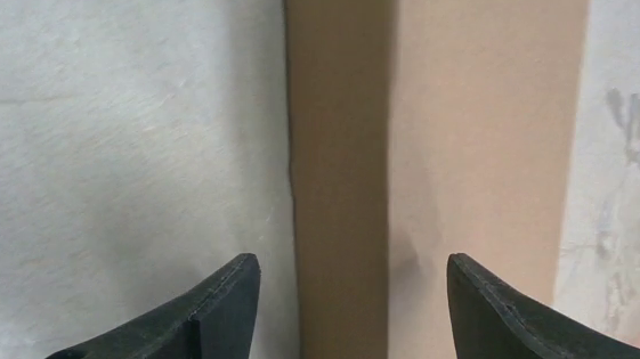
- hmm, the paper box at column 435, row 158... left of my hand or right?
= right
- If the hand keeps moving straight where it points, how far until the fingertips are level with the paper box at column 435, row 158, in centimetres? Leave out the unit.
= 2.4
